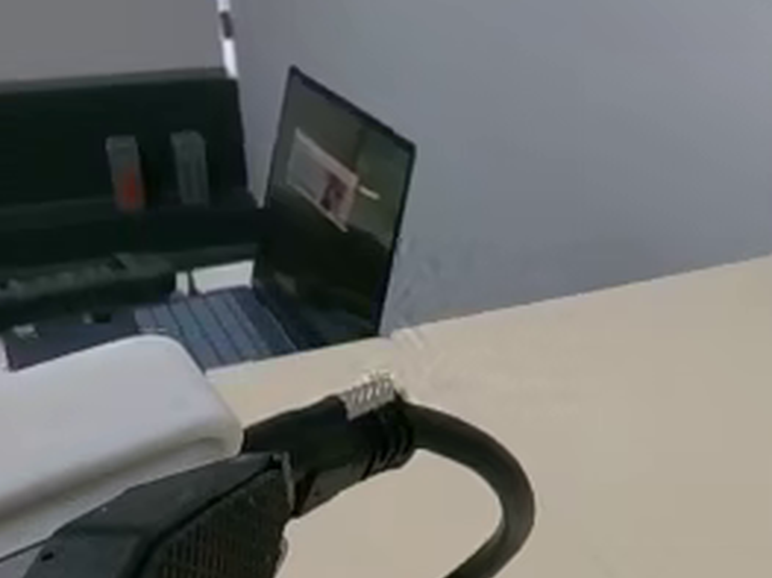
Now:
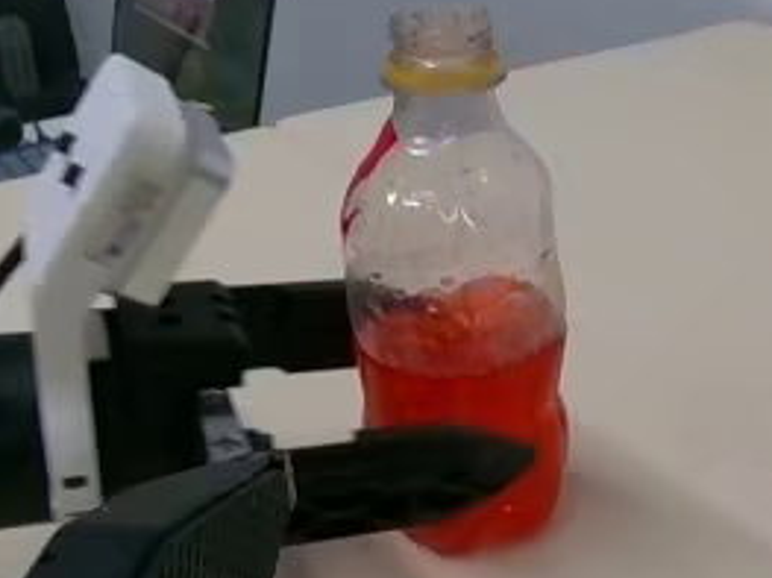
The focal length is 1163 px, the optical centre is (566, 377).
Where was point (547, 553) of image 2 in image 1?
out of view
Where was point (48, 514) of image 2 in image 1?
out of view
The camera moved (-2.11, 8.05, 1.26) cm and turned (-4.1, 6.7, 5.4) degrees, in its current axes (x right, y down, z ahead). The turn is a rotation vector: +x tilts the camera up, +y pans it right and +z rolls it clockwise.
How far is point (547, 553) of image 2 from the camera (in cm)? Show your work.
In image 1: out of view, so can't triangulate
Estimated depth: about 34.6 cm
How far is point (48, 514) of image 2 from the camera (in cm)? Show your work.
In image 1: out of view, so can't triangulate
Estimated depth: about 28.2 cm
